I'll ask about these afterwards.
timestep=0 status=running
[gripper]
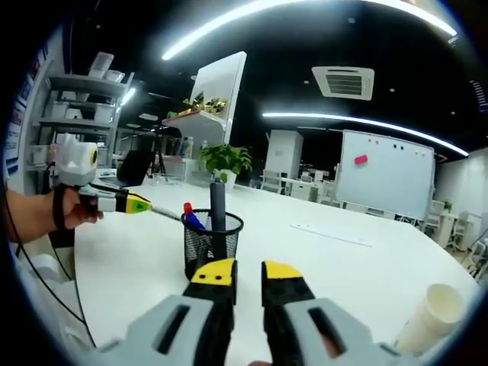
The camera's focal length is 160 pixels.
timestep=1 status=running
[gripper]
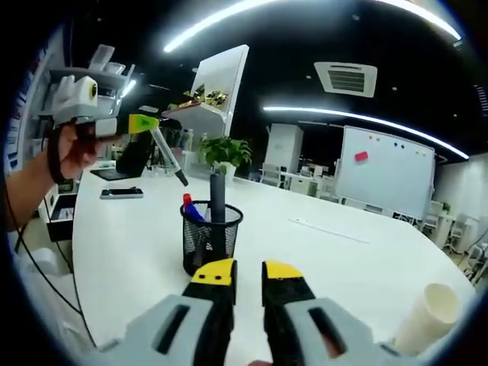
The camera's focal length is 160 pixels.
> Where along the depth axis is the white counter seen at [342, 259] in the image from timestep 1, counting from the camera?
That's 11.5 inches.
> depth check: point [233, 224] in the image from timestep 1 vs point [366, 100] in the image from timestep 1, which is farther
Point [366, 100] in the image from timestep 1 is further away.
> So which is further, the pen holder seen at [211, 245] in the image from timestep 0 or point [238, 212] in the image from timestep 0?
The more distant is point [238, 212] in the image from timestep 0.
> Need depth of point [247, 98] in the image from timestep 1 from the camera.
Roughly 154.5 inches from the viewpoint.
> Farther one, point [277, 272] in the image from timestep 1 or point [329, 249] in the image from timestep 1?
The farther one is point [329, 249] in the image from timestep 1.
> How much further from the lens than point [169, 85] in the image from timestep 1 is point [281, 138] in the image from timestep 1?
82.3 inches more distance.
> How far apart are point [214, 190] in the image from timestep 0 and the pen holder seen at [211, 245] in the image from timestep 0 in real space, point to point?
That's roughly 2.7 inches.
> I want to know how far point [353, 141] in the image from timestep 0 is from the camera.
Close to 42.4 inches.
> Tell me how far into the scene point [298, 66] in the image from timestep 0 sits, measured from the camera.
Close to 79.3 inches.
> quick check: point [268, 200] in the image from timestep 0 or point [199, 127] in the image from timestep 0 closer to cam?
Point [268, 200] in the image from timestep 0 sits closer.
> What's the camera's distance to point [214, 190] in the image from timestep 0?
I'd say 7.8 inches.
